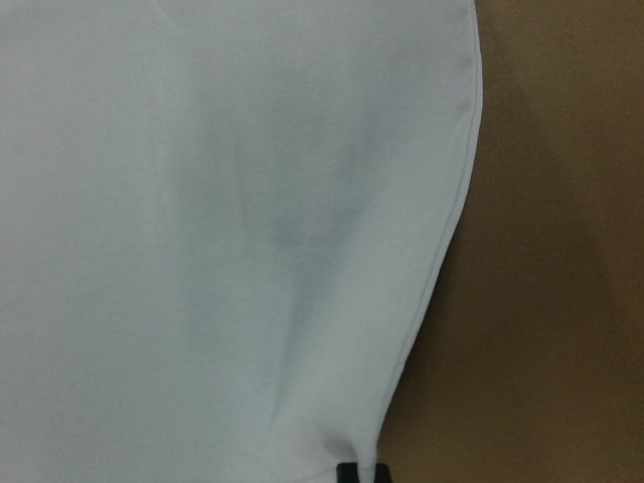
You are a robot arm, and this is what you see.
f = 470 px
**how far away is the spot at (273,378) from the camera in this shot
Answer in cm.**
Around 24.8cm

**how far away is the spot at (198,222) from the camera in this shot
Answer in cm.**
Around 26.7cm

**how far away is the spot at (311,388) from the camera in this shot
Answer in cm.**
Around 22.9cm

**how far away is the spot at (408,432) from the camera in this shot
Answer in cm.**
Around 23.4cm

